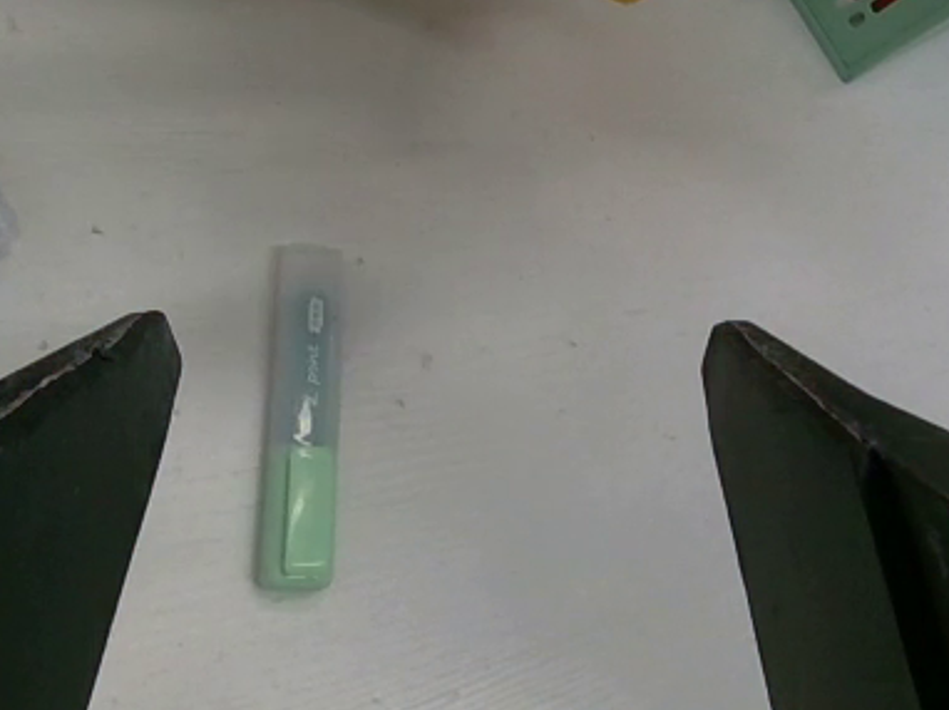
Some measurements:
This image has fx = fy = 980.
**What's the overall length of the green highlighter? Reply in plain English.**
Probably 11.8 cm.

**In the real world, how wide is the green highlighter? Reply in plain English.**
I'd put it at 2.2 cm.

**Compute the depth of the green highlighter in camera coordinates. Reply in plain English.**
Depth: 33.0 cm.

